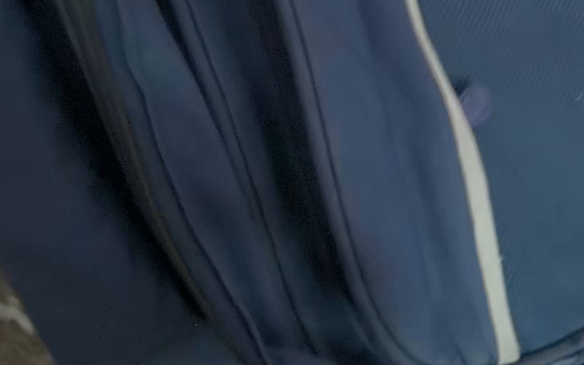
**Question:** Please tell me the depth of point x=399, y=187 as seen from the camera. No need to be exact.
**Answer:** About 0.13 metres.

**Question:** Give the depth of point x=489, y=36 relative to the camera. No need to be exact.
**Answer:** About 0.15 metres.

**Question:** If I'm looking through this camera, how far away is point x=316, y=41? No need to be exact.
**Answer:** About 0.12 metres.

